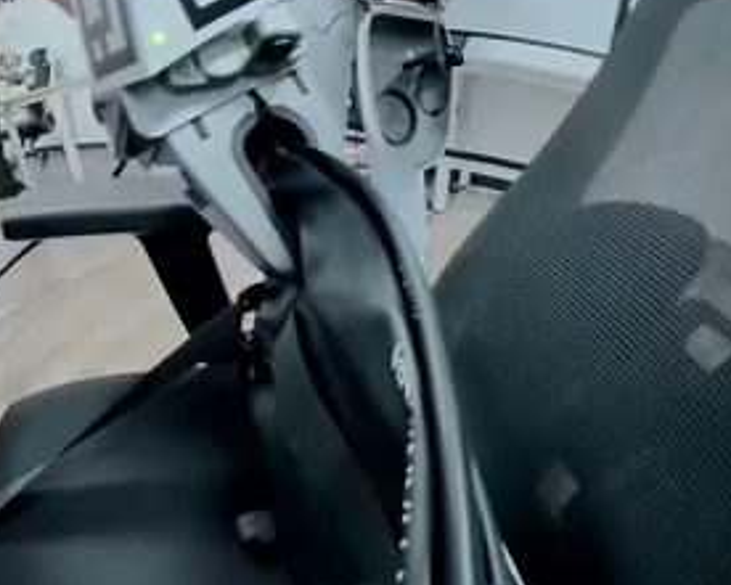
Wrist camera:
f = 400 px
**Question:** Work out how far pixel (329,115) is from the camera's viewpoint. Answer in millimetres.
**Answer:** About 247 mm

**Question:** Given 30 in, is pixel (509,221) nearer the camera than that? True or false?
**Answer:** True

